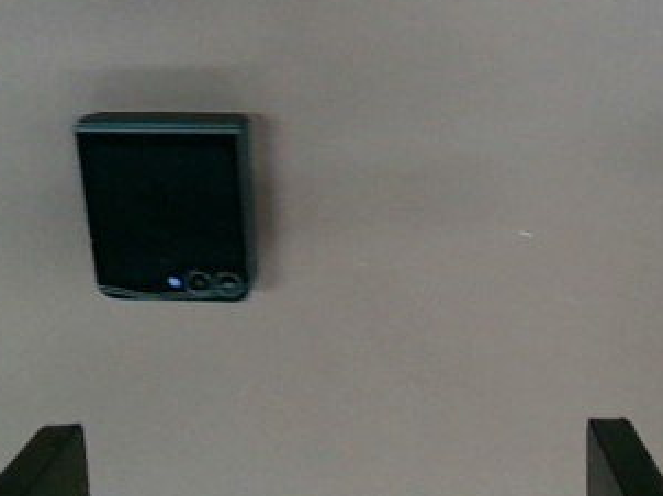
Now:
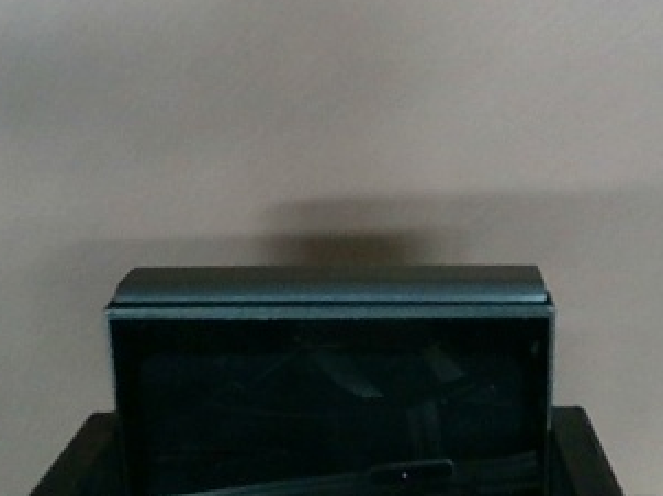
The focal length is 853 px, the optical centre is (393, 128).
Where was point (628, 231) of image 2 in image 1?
[403, 60]
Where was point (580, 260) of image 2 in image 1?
[377, 73]
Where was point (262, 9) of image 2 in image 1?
out of view
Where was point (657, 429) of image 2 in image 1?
[417, 172]
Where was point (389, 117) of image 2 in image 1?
out of view
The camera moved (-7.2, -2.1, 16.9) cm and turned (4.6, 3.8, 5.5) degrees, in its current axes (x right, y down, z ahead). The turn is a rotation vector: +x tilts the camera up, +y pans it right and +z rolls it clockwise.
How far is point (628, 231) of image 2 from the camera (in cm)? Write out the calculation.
Same point in image 1: (403, 60)
Lens distortion: small
Corrected for the turn = (403, 60) rotated by (-4.6, -3.8, -5.5) degrees = (343, 131)
Parallax in x = 343 − 628 = -285 px
Pixels from centre = 343 − 393 = -50 px
Depth = (focal length × move right − pixels from centre × move ahead) ÷ parallax = (853 × (-7.2) − (-50) × 16.9) ÷ (-285) = (-6141.6 − (-845)) ÷ (-285) = -5296.6 ÷ (-285) = 18.6 cm
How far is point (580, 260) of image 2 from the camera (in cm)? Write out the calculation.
Same point in image 1: (377, 73)
Lens distortion: small
Corrected for the turn = (377, 73) rotated by (-4.6, -3.8, -5.5) degrees = (318, 146)
Parallax in x = 318 − 580 = -262 px
Pixels from centre = 318 − 393 = -75 px
Depth = (focal length × move right − pixels from centre × move ahead) ÷ parallax = (853 × (-7.2) − (-75) × 16.9) ÷ (-262) = (-6141.6 − (-1267.5)) ÷ (-262) = -4874.1 ÷ (-262) = 18.6 cm
